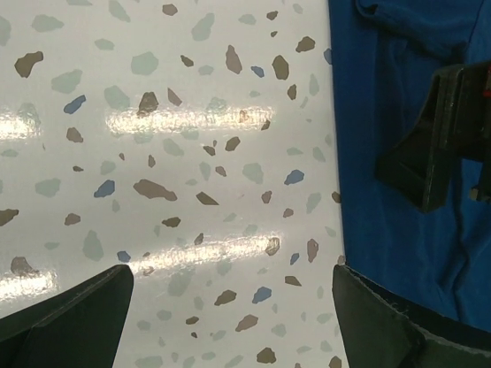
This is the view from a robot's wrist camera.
Along the gripper's pointing direction, the blue cloth at 440,258 lies ahead of the fingertips by 12.7 cm.
The horizontal offset in the image from the tool tip to the blue cloth at 440,258 is 21.3 cm right.
